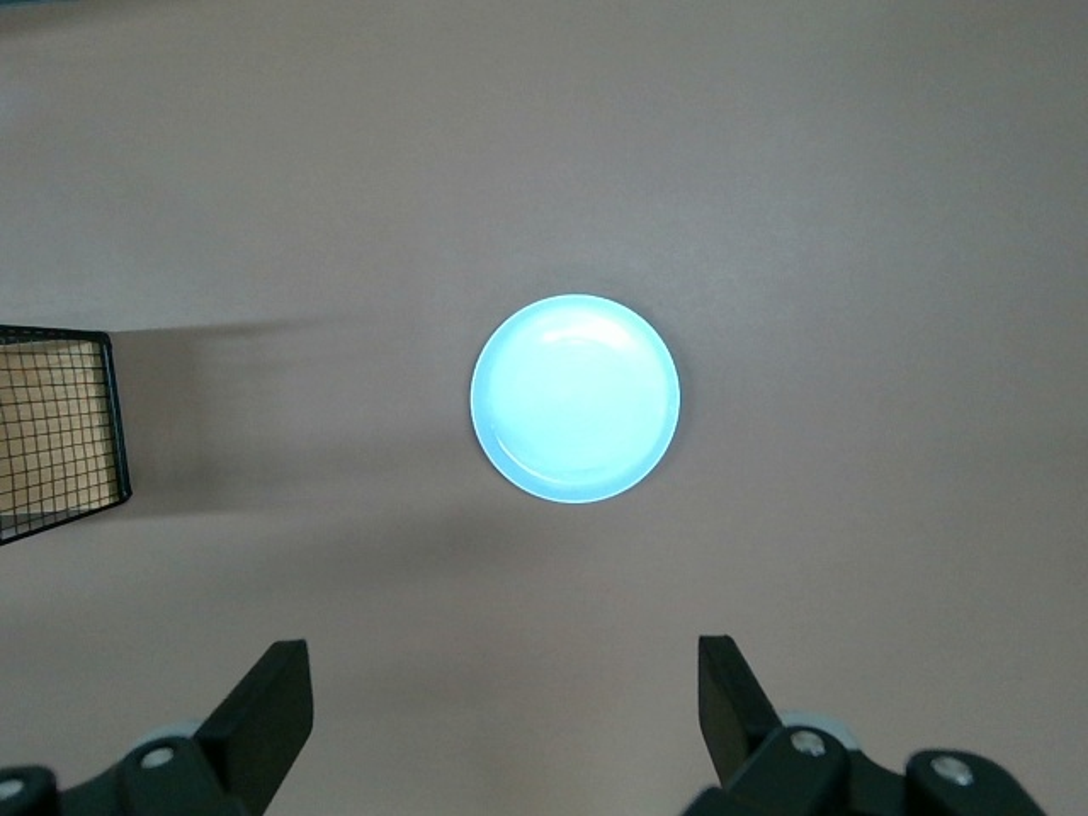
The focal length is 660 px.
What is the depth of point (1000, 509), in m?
0.601
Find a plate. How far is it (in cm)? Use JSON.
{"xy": [575, 386], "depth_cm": 59.7}
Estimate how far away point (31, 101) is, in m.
0.580
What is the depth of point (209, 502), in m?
0.612
